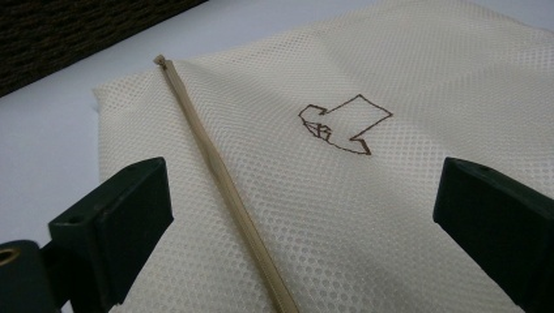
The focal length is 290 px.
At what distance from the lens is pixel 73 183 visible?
0.193 meters

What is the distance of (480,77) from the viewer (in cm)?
22.2

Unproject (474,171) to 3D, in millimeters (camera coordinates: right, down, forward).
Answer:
(57, 4, 81)

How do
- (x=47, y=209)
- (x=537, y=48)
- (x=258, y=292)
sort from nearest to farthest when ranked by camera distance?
(x=258, y=292)
(x=47, y=209)
(x=537, y=48)

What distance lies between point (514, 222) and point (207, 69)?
244mm

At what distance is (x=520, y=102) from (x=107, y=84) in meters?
0.320

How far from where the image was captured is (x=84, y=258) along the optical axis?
5.9cm

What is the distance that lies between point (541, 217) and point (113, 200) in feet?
0.322

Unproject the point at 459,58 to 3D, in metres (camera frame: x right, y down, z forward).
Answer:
(0.155, -0.084, 0.239)

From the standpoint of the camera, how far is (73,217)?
0.060 meters

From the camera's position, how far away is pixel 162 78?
23.6cm

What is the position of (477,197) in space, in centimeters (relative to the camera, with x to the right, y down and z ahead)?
(5.6, 1.2, 7.9)

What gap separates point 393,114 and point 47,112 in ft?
0.952

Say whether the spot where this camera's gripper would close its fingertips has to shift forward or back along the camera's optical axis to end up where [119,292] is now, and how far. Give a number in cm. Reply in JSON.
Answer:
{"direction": "back", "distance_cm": 4.5}

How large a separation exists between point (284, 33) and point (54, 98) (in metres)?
0.229

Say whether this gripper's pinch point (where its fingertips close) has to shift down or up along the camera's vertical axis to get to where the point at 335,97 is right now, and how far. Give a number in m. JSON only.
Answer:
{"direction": "up", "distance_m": 0.053}

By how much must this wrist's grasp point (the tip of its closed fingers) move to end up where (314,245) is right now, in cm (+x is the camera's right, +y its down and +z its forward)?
(0.9, 3.5, 2.0)

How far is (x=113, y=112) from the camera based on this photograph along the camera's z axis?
230mm

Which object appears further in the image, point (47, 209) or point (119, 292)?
point (47, 209)

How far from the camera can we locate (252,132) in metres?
0.182

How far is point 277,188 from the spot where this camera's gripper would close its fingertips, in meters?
0.041

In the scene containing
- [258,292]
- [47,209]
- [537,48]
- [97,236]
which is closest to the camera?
[97,236]

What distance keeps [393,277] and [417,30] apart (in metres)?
0.244

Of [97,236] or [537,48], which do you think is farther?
[537,48]

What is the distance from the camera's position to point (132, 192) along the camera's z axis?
0.072 meters

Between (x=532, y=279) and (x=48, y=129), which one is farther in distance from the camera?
(x=48, y=129)

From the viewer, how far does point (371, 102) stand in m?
0.213
